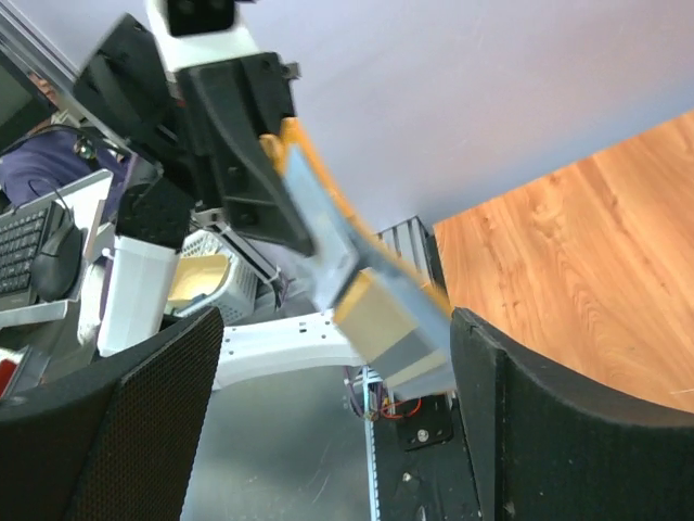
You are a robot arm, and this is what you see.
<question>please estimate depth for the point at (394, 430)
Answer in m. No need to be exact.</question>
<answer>0.59 meters.</answer>
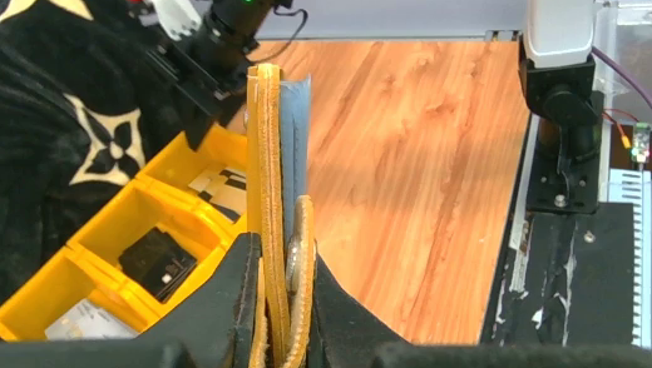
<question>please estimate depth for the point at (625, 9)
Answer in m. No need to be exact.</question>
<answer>0.81 meters.</answer>
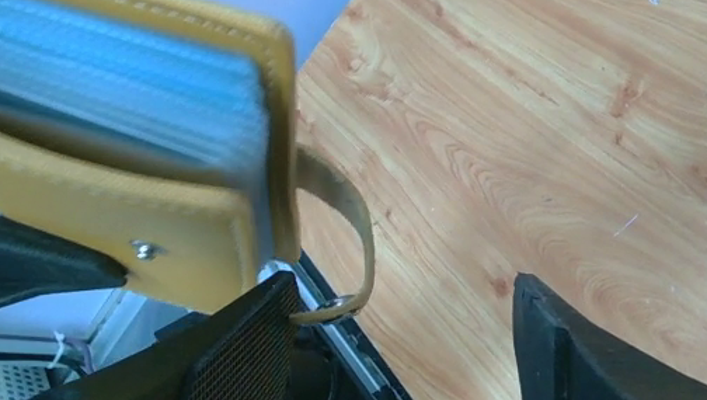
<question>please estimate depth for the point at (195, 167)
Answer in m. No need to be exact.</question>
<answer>0.11 meters.</answer>
